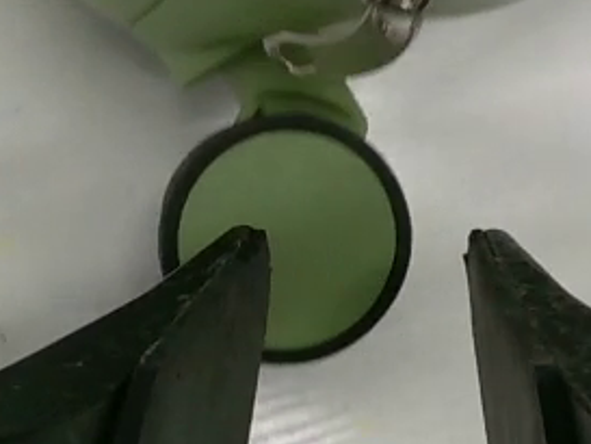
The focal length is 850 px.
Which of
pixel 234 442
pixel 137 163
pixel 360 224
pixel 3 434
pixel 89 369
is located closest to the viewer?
pixel 3 434

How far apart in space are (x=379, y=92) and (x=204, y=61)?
0.087 m

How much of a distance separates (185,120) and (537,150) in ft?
0.406

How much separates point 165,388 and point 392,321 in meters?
0.162

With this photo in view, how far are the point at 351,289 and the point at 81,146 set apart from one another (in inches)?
3.12

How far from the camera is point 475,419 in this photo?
0.851 feet

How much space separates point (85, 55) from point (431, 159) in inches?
4.21

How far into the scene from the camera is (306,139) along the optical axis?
176mm

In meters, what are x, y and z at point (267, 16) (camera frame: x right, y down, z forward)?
(-0.005, -0.036, 0.148)

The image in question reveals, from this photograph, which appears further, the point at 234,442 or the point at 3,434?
the point at 234,442

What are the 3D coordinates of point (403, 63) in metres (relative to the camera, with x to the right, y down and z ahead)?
(0.034, -0.049, 0.259)

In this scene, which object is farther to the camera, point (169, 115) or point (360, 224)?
point (169, 115)

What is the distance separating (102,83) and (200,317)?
4.85 inches

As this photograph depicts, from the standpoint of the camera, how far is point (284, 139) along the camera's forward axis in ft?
0.576

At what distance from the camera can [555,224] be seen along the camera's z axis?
0.922 ft

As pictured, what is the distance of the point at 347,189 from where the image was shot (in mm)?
179

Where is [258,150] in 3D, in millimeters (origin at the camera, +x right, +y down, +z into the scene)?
(-7, -15, 176)

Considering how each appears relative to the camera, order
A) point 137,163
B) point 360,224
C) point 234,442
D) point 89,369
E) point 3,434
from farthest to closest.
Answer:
1. point 137,163
2. point 360,224
3. point 234,442
4. point 89,369
5. point 3,434

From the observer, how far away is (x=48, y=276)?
209mm

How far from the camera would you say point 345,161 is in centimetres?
17.8

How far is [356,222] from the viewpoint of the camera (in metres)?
0.180

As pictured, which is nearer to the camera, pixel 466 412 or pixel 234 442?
pixel 234 442

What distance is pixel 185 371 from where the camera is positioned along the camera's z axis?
10.2 cm
